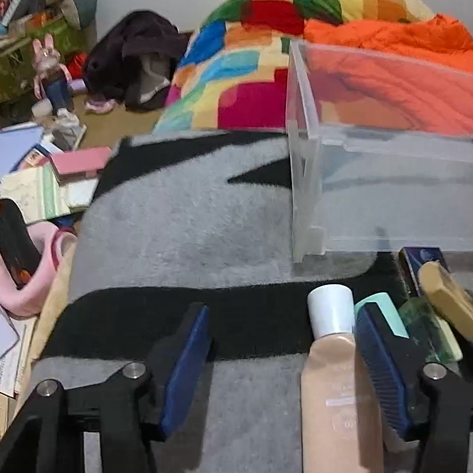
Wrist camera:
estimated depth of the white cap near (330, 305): 13.1 centimeters
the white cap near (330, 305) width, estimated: 2.0 centimeters
